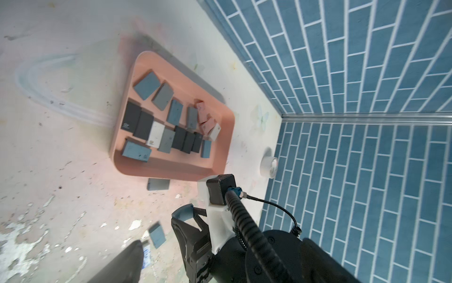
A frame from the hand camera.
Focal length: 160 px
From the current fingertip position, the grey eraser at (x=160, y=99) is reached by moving 11.4cm to the left, 3.5cm up and 24.8cm forward.
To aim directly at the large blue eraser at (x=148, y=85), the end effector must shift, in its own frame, up.
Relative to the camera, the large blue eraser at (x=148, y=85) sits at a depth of 28.0cm.
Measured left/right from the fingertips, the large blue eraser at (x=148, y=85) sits 12.8cm to the left.
